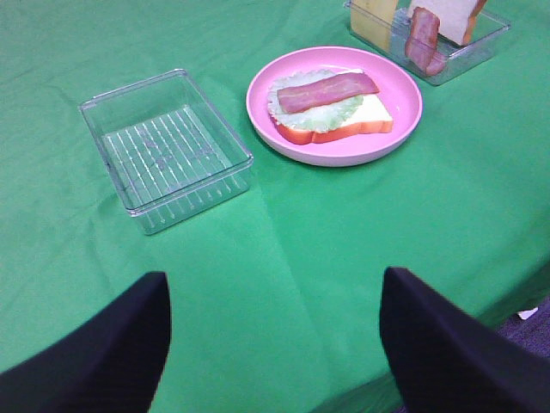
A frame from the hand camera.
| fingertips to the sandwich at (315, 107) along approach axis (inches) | 16.0 |
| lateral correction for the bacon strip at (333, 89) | right |
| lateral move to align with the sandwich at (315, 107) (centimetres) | right: 5.7 |
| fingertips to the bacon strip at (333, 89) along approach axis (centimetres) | 42.7 |
